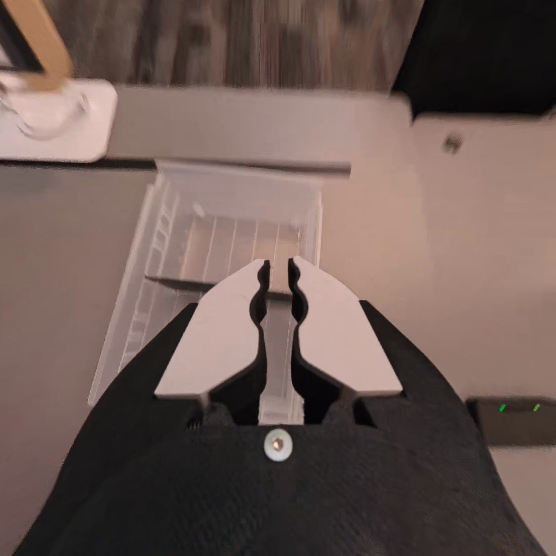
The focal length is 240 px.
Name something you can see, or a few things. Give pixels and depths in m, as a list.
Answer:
- black divider (174,282): 0.312 m

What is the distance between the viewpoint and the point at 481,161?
1.532 ft

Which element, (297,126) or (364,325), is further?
(297,126)

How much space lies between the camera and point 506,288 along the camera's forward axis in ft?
1.326

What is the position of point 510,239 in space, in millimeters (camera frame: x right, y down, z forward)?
(421, -69, 427)

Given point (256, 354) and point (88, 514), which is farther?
point (256, 354)

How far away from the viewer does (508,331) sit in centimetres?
38.7

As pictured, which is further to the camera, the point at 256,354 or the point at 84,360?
the point at 84,360

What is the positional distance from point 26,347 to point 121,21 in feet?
6.952

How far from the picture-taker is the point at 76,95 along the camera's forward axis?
1.369 feet

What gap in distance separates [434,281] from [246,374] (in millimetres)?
422

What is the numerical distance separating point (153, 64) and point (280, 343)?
185.6 centimetres

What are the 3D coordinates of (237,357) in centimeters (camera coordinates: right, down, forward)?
(-1.2, 2.4, 7.4)

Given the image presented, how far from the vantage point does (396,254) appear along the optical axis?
1.285 feet

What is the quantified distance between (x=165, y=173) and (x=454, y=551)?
0.367 metres

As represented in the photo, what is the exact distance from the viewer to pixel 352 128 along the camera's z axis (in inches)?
17.63

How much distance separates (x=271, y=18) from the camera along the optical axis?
4.956 feet

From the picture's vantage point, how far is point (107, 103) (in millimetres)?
448
